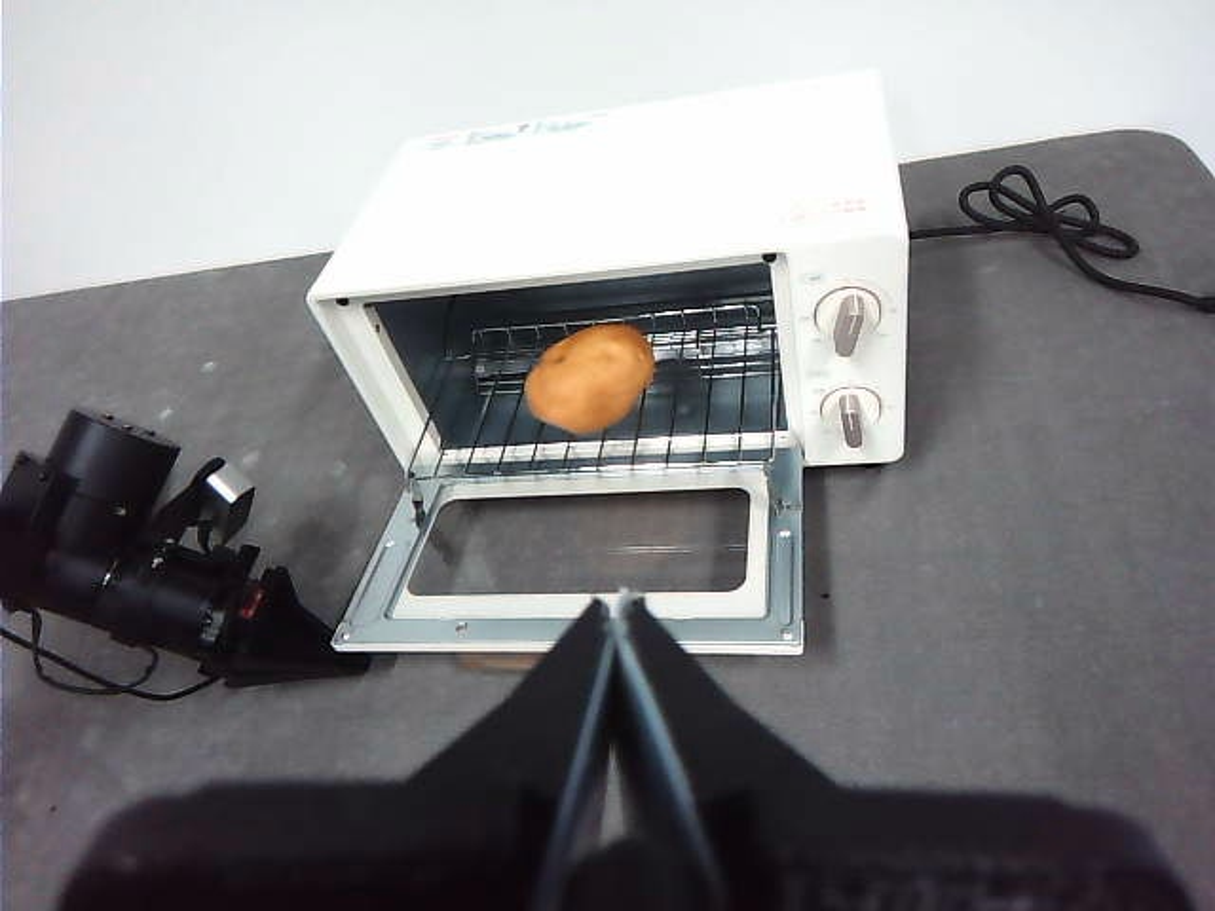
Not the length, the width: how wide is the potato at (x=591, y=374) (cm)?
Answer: 6.2 cm
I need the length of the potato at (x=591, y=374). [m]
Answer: 0.089 m
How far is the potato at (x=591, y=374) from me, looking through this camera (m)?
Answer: 0.535 m
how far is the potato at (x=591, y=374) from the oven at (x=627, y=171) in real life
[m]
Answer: 0.136 m
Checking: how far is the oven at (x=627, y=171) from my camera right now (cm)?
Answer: 55.4 cm
